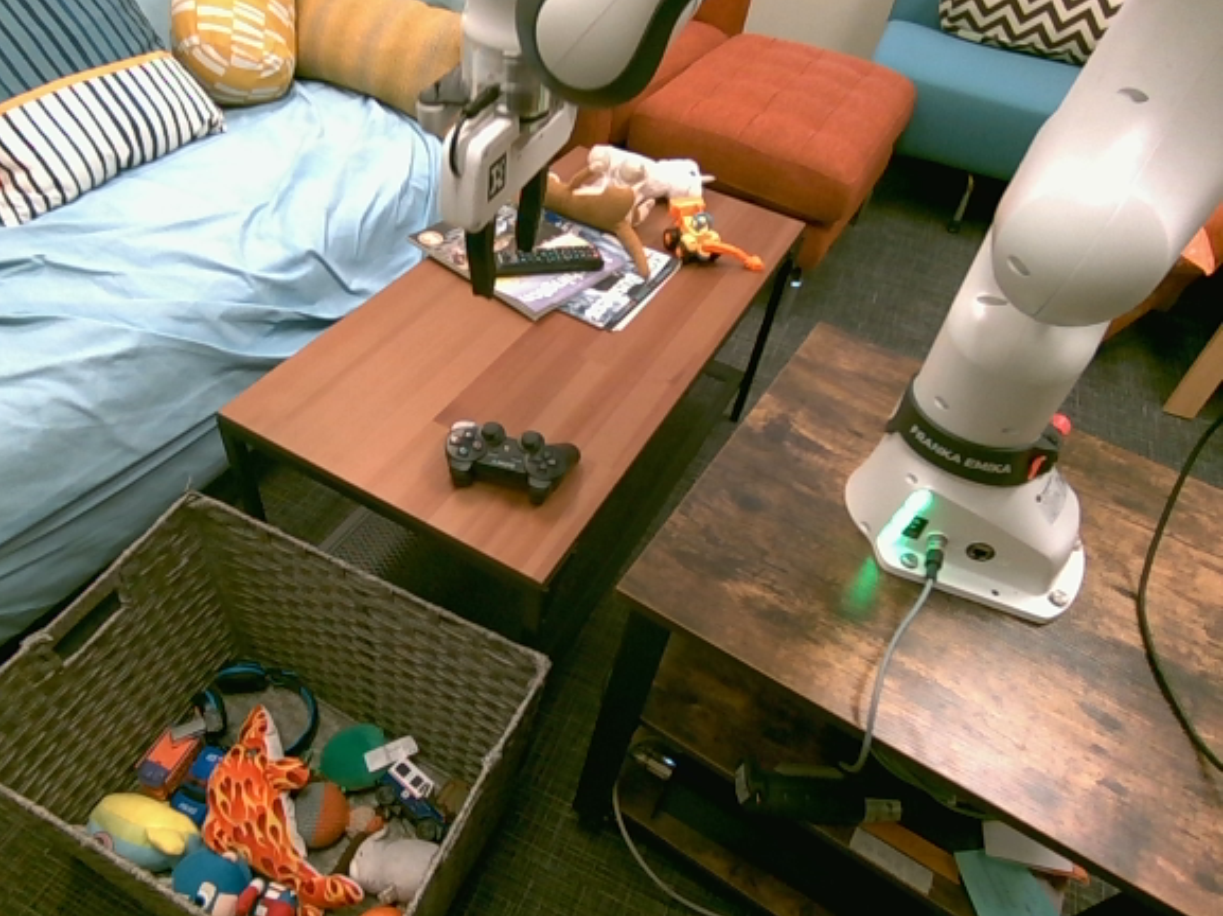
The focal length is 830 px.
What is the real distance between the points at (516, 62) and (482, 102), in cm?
3.8
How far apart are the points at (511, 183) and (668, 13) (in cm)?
23.1
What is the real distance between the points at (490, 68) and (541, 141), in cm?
10.5
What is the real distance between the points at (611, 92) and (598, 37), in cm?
3.7
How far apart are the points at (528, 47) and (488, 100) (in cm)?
10.7
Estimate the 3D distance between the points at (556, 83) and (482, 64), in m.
0.123
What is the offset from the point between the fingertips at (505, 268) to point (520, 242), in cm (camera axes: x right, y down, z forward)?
1.4, -3.1, 2.3
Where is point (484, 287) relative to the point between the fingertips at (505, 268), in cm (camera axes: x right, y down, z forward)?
-1.8, 2.7, -3.7
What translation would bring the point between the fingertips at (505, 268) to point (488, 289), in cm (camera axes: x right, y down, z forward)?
-1.4, 2.9, -3.7
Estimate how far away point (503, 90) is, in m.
0.640
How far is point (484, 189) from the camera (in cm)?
65.8
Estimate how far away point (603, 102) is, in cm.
54.9
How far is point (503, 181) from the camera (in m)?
0.686
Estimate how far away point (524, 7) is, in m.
0.524
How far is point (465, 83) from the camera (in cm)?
66.1
